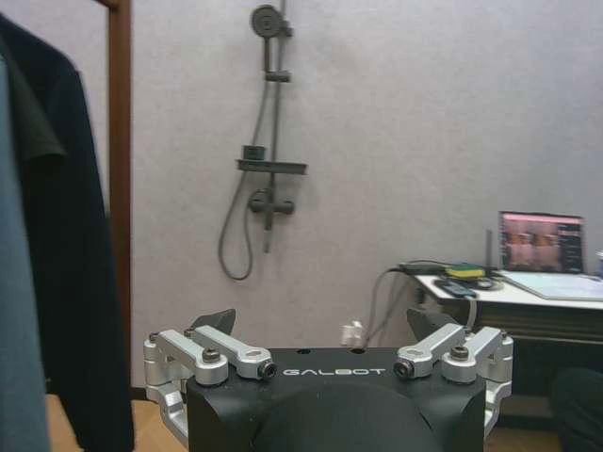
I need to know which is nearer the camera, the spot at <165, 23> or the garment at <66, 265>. the garment at <66, 265>
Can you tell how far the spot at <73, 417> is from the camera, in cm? ~49.4 centimeters
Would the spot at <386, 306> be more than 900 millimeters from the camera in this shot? yes
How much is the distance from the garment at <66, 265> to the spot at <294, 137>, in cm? ~120.3 centimeters
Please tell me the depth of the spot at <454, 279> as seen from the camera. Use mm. ~1281 millimeters
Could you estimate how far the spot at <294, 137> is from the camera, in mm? ~1561 millimeters
